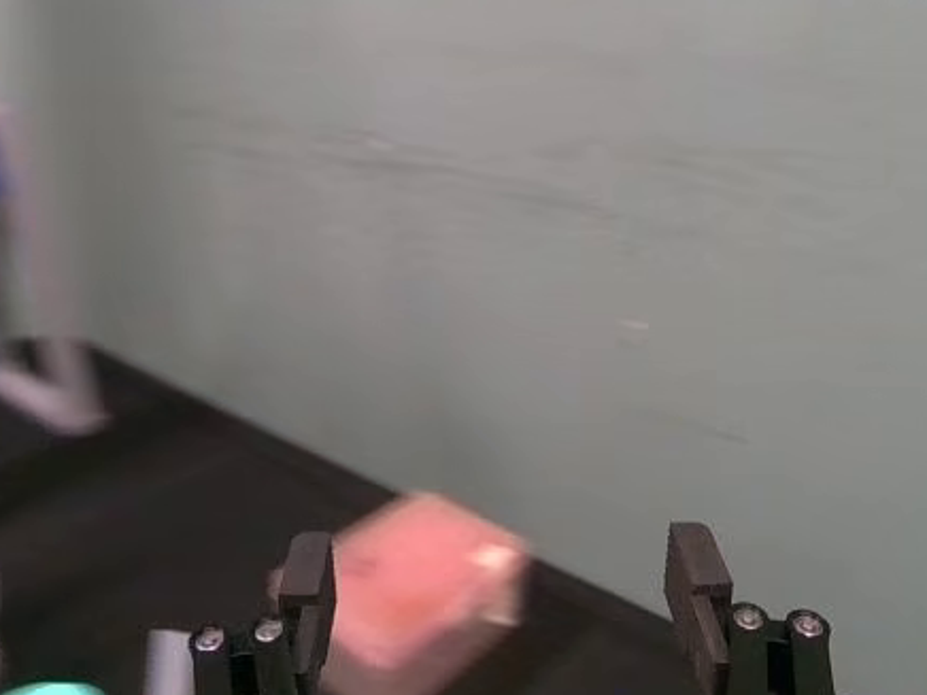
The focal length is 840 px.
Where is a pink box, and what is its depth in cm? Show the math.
Location: (428, 574)
Opposite edges: (349, 529), (470, 664)
Apparent size = √((470 - 349)² + (664 - 529)²) = 181 px
Physical size ≈ 10.0 cm
Distance from the camera = focal length · physical size / apparent size = 840 · 10.0 / 181 = 46.4 cm
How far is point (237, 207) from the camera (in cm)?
112.5
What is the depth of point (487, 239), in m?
0.871
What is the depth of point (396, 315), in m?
0.987
